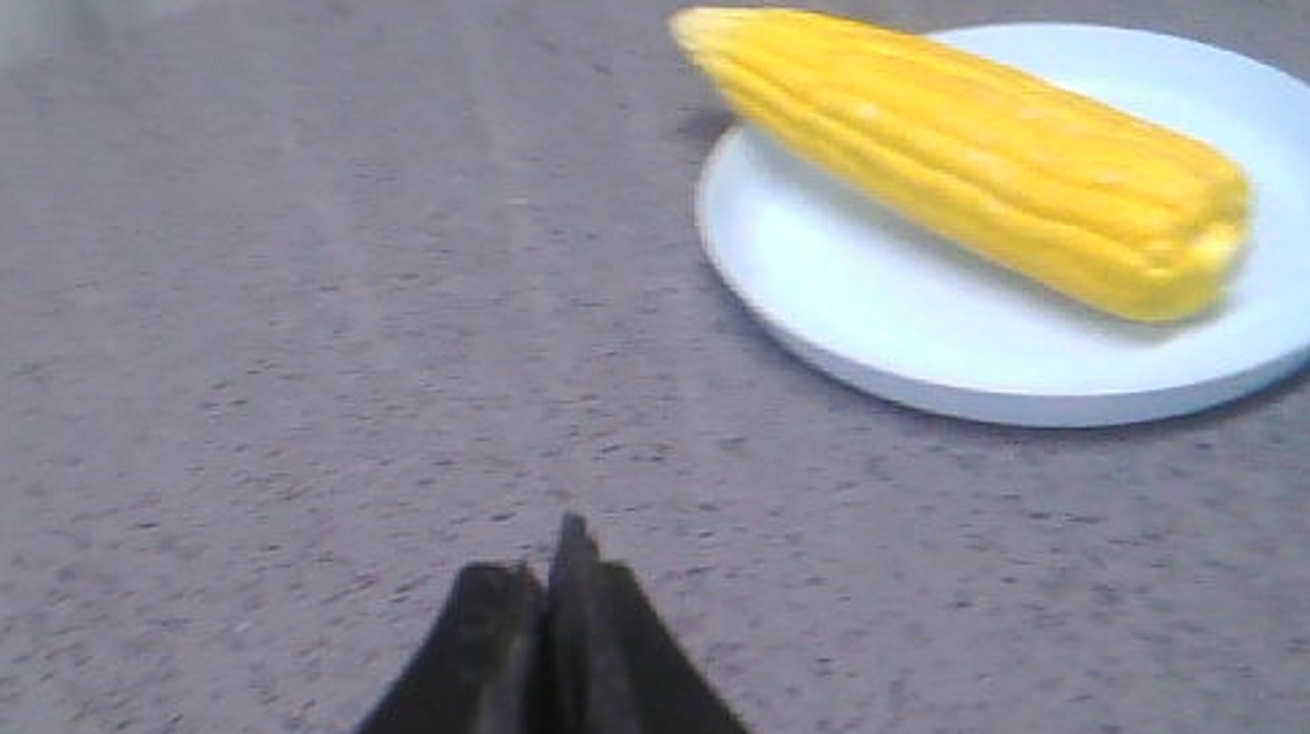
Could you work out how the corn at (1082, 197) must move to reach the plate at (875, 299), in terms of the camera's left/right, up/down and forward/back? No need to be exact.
Left: 41 millimeters, then down: 23 millimeters, then forward: 42 millimeters

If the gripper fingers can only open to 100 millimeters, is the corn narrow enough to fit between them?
Yes

